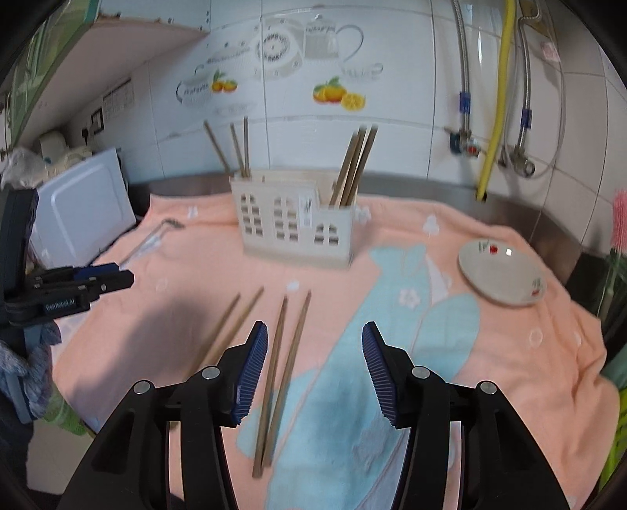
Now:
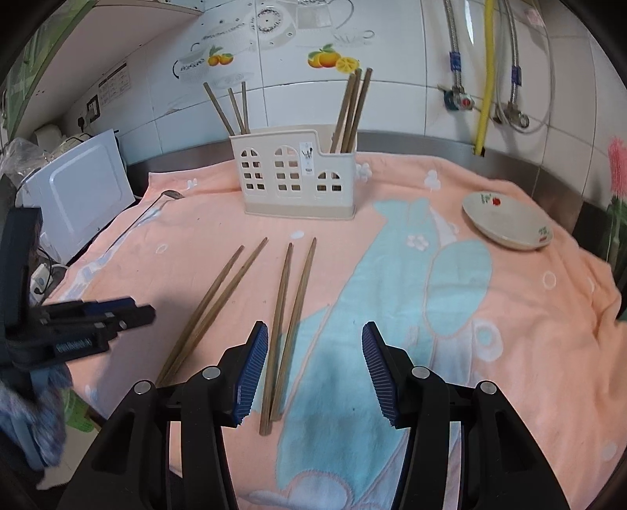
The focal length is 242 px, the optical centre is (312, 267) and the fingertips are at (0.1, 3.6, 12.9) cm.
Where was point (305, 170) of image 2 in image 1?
[303, 222]
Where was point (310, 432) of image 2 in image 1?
[295, 479]
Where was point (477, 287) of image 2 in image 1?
[461, 350]
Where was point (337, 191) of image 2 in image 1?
[334, 244]
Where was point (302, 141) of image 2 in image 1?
[301, 194]
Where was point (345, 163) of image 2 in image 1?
[343, 218]
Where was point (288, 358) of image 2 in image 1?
[278, 413]
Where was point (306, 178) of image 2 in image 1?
[304, 230]
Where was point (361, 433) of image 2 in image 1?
[338, 482]
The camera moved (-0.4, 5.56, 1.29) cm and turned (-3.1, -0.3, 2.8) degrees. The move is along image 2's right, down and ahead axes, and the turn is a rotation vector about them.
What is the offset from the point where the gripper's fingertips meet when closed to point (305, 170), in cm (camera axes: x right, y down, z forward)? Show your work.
Same point in image 1: (303, 222)
Lens distortion: too large to triangulate
Depth by eye: about 32.9 cm
Right of the camera: about -1.0 cm
Down from the camera: about -13.9 cm
Offset = (right, down, depth) - fingertips = (-1.0, -13.9, 32.9) - (0.1, 3.6, 12.9) = (-1.1, -17.5, 20.0) cm
If I closed now, would that point be between the fingertips? no
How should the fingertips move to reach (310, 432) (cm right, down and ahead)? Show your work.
Same point in image 1: (295, 479)
Lens distortion: too large to triangulate
Depth by eye: about 14.9 cm
Right of the camera: about -0.2 cm
Down from the camera: about 12.3 cm
Offset = (right, down, depth) - fingertips = (-0.2, 12.3, 14.9) - (0.1, 3.6, 12.9) = (-0.3, 8.7, 2.0) cm
If I closed now, would that point be between the fingertips? no
